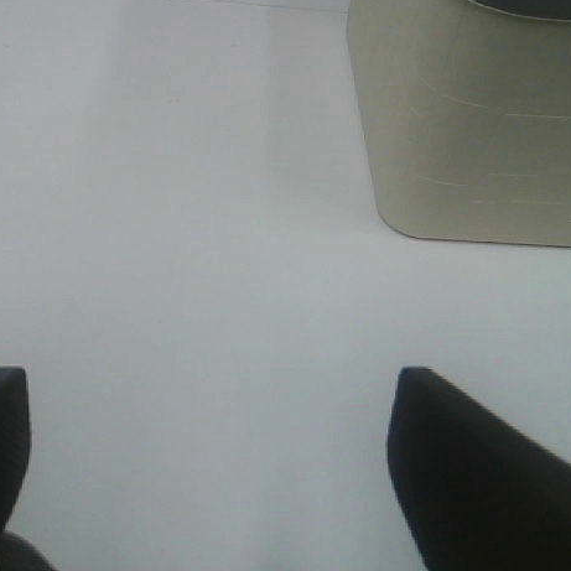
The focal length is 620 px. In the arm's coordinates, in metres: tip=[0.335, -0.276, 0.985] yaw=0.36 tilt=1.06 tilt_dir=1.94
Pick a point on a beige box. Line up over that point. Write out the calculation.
Beige box: pixel (481, 72)
Going straight down, the gripper lands: below the picture
Offset right in the picture ≈ 0.153 m
Offset up in the picture ≈ 0.246 m
Picture right, in the arm's axes = (cos(yaw), sin(yaw)) = (cos(0.36), sin(0.36)) = (0.936, 0.352)
Picture up, in the arm's axes = (-sin(yaw), cos(yaw)) = (-0.352, 0.936)
Move = offset right × picture right + offset up × picture up = 0.153 × (0.936, 0.352) + 0.246 × (-0.352, 0.936) = (0.057, 0.284) m
New position = tip + move = (0.335, -0.276) + (0.057, 0.284) = (0.392, 0.008) m
Length of the move = √(0.057² + 0.284²) = 0.290 m
Lined up to begin with (within 0.02 m)? 0.290 ≥ 0.02, so no
